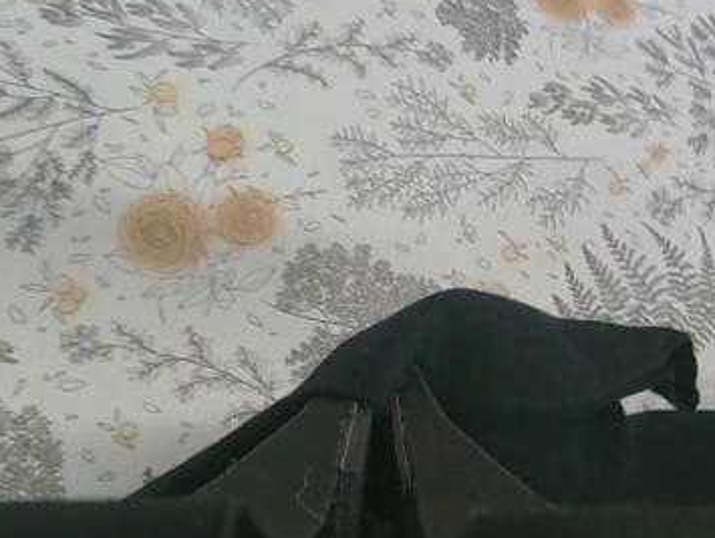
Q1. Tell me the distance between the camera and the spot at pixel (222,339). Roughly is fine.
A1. 376 millimeters

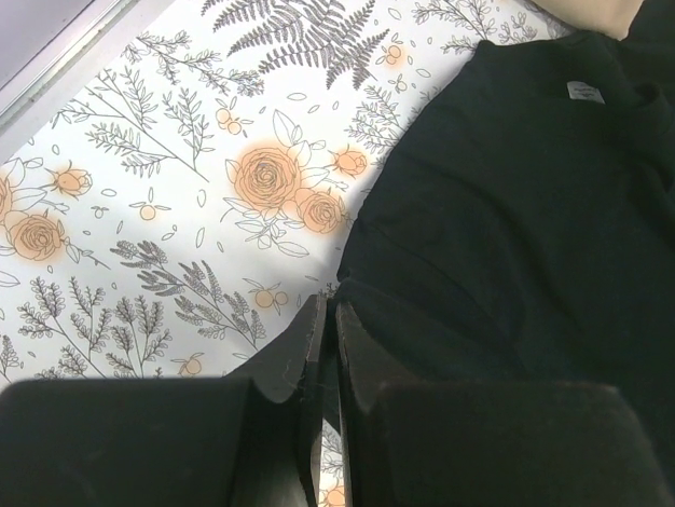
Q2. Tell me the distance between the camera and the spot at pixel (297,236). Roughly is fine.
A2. 273 millimeters

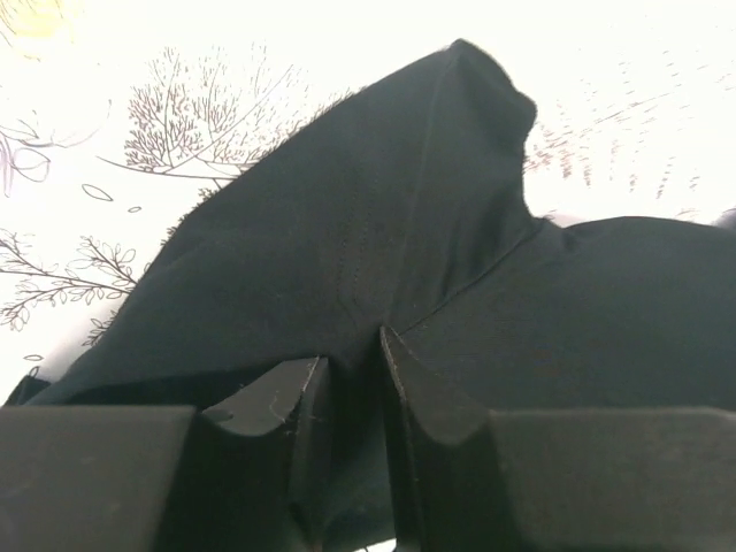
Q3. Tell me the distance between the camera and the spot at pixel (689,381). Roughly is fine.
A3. 196 millimeters

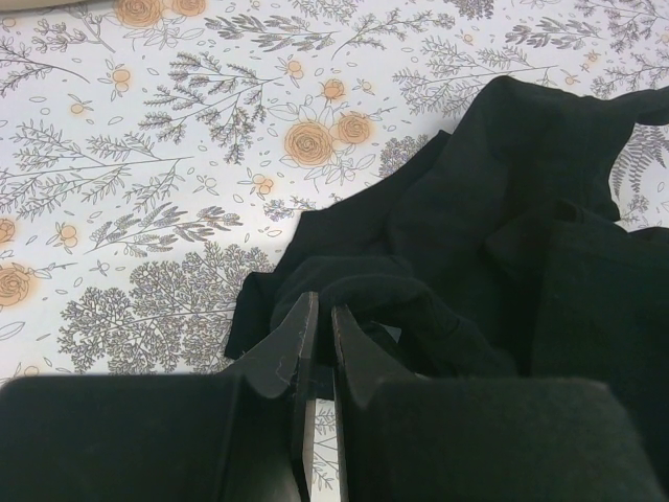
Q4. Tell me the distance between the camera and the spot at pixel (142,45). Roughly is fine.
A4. 328 millimeters

